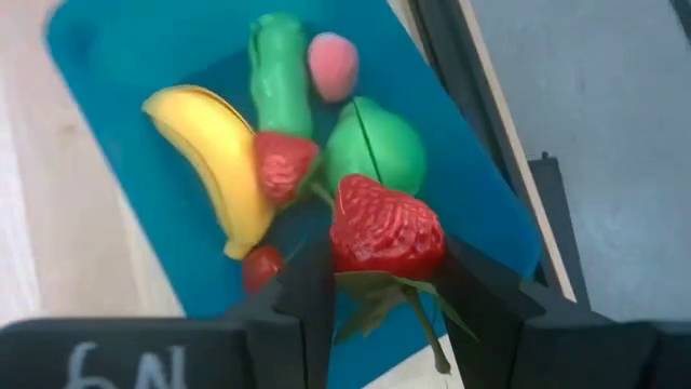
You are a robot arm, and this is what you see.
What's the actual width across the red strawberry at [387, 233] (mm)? ~28 mm
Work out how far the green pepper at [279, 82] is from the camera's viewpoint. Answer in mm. ~168 mm
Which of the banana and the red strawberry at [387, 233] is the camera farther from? the banana
